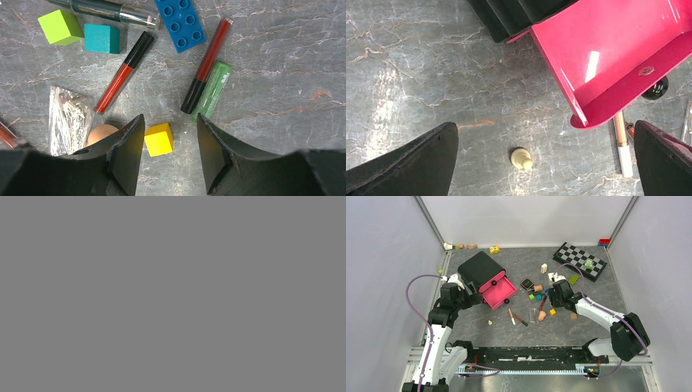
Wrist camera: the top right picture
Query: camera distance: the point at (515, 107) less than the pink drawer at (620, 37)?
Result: No.
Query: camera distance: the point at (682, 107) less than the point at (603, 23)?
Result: No.
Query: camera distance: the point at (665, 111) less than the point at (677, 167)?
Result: No.
